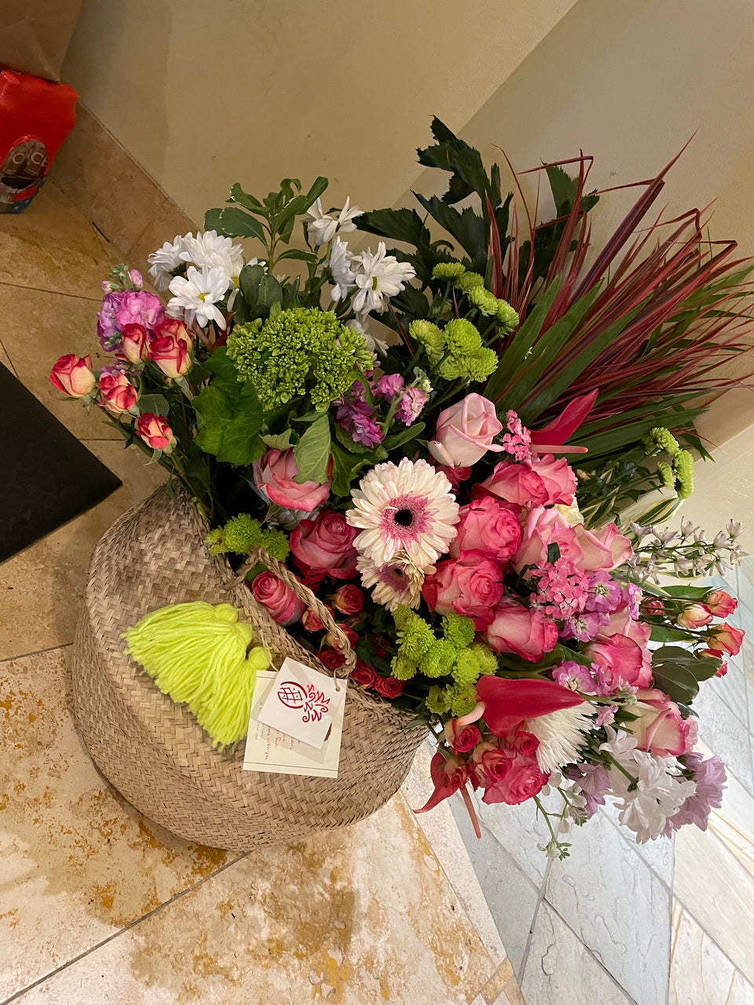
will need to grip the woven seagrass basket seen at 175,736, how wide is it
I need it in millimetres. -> 342 mm
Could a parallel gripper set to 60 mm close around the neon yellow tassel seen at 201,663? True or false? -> false
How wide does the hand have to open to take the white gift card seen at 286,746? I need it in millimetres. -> 89 mm
